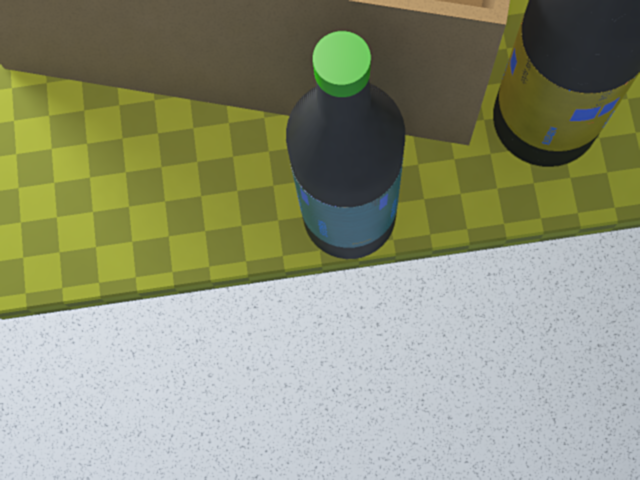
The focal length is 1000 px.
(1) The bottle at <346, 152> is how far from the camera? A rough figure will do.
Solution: 2ft
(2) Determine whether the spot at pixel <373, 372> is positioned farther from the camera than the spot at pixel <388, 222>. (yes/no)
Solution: yes
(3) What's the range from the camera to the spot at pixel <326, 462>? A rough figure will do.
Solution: 6ft
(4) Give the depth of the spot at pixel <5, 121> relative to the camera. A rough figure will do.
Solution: 3ft
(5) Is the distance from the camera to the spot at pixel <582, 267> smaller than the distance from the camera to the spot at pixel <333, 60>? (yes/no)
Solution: no
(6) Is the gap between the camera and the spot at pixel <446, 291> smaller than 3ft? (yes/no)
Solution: no
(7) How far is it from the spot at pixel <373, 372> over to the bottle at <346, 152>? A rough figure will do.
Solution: 4ft
